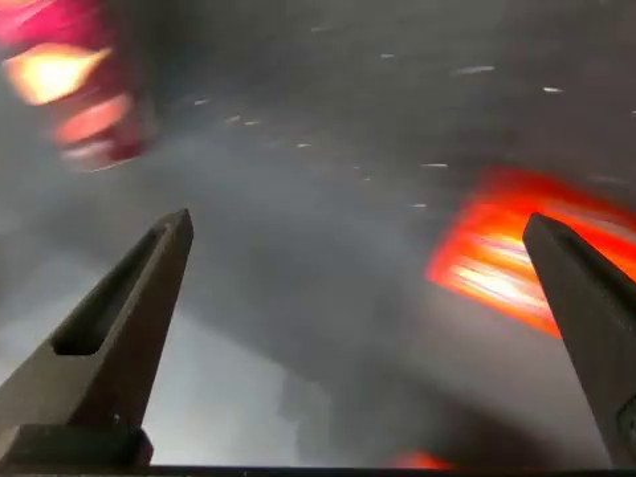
Pixel <73, 73> lies at roughly 0.318 metres from the camera.
In this image, the depth of pixel <308, 350> is roughly 0.317 metres.
Relative to the camera, pixel <166, 172> sits at a depth of 0.389 metres.
In camera coordinates, pixel <125, 119> has a depth of 0.369 metres.
Seen from the camera, pixel <326, 56> lies at a depth of 0.328 metres.
The actual distance between pixel <73, 73> and pixel <166, 172> is close to 0.103 metres.
The distance from the camera to pixel <200, 382> comes out to 0.296 metres.
